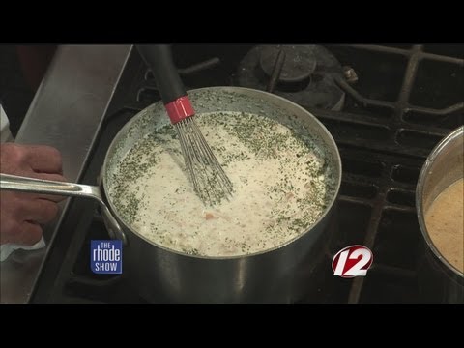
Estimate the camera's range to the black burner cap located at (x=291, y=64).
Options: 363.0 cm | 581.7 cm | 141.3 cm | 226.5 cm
141.3 cm
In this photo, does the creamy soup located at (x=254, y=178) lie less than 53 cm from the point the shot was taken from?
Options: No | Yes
No
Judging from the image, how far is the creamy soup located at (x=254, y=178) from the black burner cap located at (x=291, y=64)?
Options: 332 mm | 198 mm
198 mm
